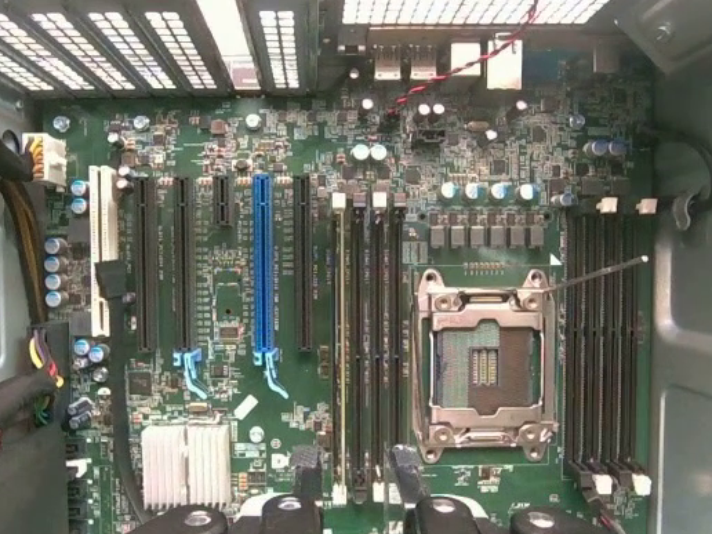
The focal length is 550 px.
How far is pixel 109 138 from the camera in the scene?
0.267 metres

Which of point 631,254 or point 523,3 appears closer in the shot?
point 523,3

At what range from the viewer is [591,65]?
0.276 metres

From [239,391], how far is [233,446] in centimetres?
3.0

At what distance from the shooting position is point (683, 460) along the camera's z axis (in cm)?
27.8

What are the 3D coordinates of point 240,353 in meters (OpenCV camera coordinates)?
(-0.061, 0.046, 0.283)

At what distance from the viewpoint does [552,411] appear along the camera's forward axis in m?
0.294

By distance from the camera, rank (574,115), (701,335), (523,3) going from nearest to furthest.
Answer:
1. (523,3)
2. (701,335)
3. (574,115)

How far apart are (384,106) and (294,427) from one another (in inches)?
6.90

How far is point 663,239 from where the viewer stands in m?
0.298

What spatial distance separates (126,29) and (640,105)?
0.847 feet

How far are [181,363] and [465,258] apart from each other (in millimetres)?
157

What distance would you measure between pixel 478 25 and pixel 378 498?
0.764 feet

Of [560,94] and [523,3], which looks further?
[560,94]

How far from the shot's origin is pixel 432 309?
0.286m

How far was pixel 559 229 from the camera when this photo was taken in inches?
11.65

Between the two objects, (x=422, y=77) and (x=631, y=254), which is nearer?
(x=422, y=77)

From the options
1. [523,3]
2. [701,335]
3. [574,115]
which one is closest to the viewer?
[523,3]

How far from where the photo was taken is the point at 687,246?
28.2 centimetres

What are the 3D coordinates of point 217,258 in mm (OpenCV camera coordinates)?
(-73, -4, 282)

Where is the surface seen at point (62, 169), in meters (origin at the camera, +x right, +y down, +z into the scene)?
(-0.151, -0.051, 0.272)

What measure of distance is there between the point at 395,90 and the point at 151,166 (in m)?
0.134

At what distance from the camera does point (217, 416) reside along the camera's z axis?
279 mm
